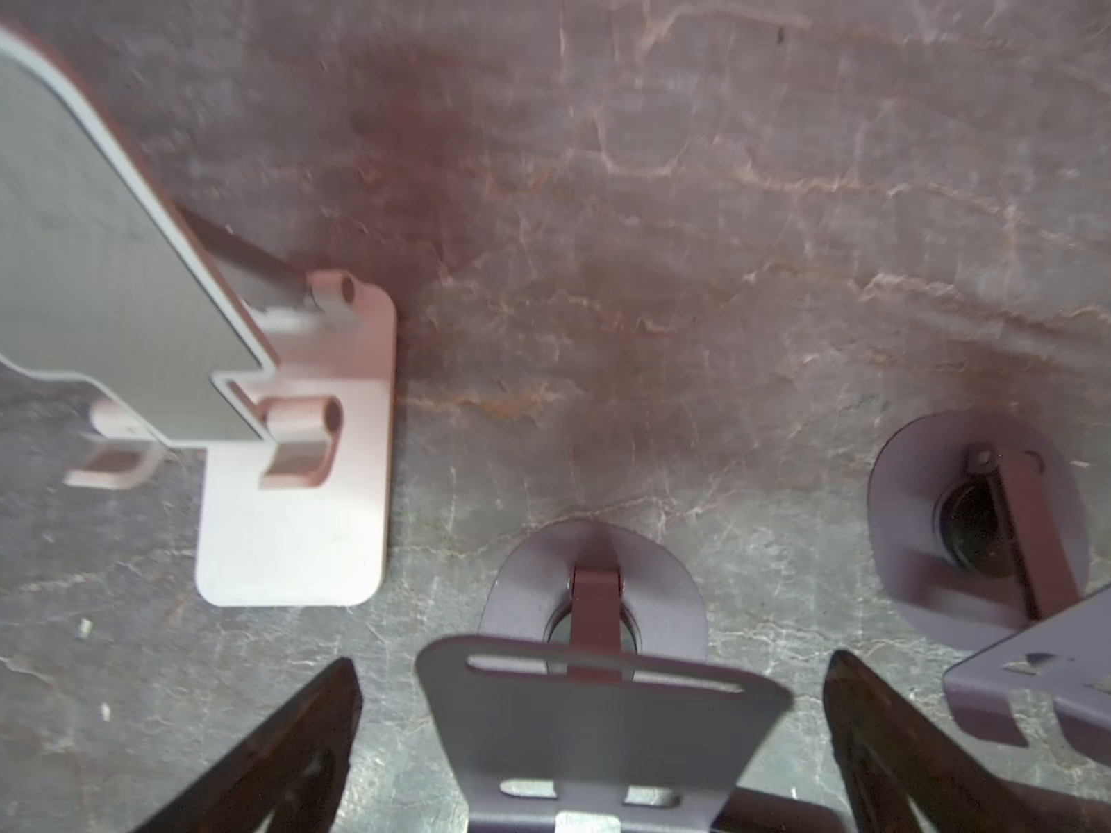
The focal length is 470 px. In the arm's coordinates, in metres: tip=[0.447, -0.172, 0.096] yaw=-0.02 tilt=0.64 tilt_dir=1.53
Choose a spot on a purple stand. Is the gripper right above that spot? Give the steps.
Purple stand: pixel (600, 728)
Where the gripper would land: (592, 677)
Offset right in the image ≈ 0.001 m
Offset up in the image ≈ -0.003 m
Image right, in the arm's axes = (cos(yaw), sin(yaw)) = (cos(-0.02), sin(-0.02)) = (1.000, -0.020)
Image up, in the arm's axes = (-sin(yaw), cos(yaw)) = (0.020, 1.000)
Move = offset right · image right + offset up · image up = 0.001 · (1.000, -0.020) + (-0.003) · (0.020, 1.000) = (0.001, -0.003) m
Target = tip + move = (0.447, -0.172) + (0.001, -0.003) = (0.448, -0.175) m
Distance to move = √(0.001² + (-0.003)²) = 0.003 m
Lined up (within 0.02 m)? 0.003 < 0.02, so yes
